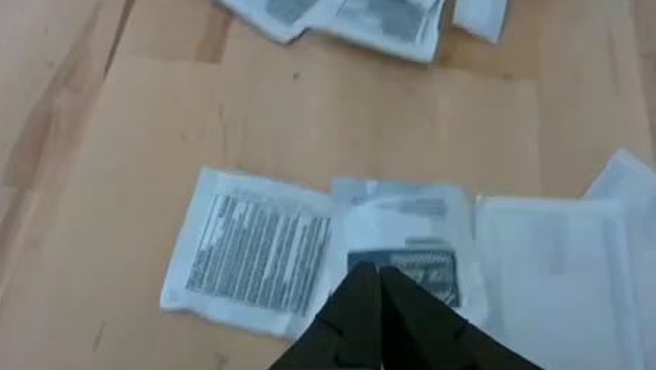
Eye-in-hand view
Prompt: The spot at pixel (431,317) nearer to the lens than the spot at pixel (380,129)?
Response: Yes.

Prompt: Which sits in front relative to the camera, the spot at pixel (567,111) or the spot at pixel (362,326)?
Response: The spot at pixel (362,326).

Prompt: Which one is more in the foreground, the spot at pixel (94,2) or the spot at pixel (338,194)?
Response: The spot at pixel (338,194).

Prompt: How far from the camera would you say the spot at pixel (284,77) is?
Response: 0.184 meters.

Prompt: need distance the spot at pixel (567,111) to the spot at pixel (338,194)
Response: 0.101 meters.

